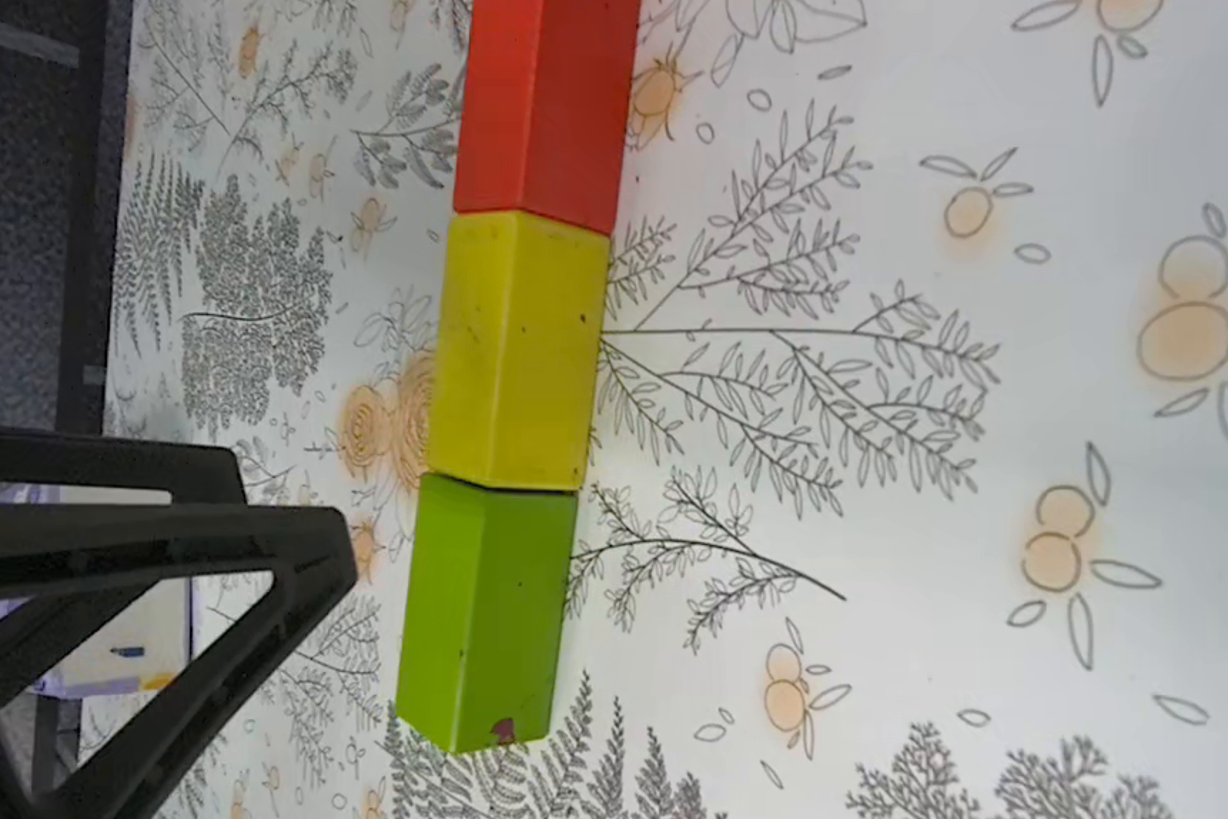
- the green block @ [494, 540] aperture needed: 39 millimeters
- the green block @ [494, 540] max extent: 61 millimeters
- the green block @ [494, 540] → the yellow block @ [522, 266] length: 60 millimeters
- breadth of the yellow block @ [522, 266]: 39 millimeters
